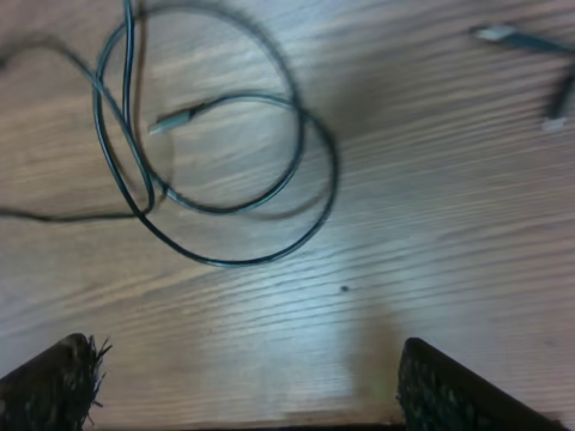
In the real scene, the spot at pixel (260, 394) and the spot at pixel (10, 74) are separated by 362 millimetres, point to point.
The direct distance between the spot at pixel (485, 71) and the spot at pixel (31, 295) works out to 433 millimetres.
The camera sees the spot at pixel (10, 74) at a depth of 275 millimetres.
